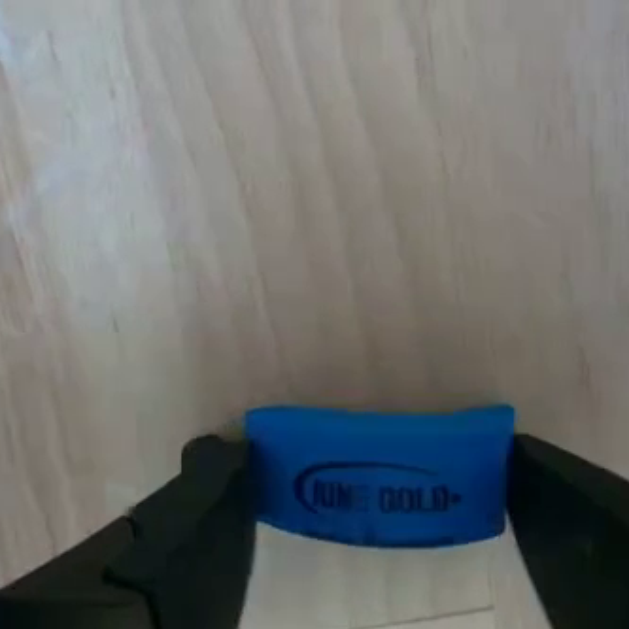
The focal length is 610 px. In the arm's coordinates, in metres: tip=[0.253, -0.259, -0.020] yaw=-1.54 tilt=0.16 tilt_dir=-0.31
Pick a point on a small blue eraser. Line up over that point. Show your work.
Small blue eraser: pixel (376, 475)
Where the gripper would land: (378, 452)
Gap right in the picture ~ -0.003 m
Gap up in the picture ~ 0.004 m
Picture right, in the arm's axes = (cos(yaw), sin(yaw)) = (cos(-1.54), sin(-1.54)) = (0.031, -1.000)
Picture up, in the arm's axes = (-sin(yaw), cos(yaw)) = (1.000, 0.031)
Move = gap right * picture right + gap up * picture up = -0.003 * (0.031, -1.000) + 0.004 * (1.000, 0.031) = (0.004, 0.003) m
New position = tip + move = (0.253, -0.259) + (0.004, 0.003) = (0.257, -0.256) m
Distance to move = sqrt(0.004**2 + 0.003**2) = 0.005 m
Lined up before moving (within 0.02 m)? 0.005 < 0.02, so yes
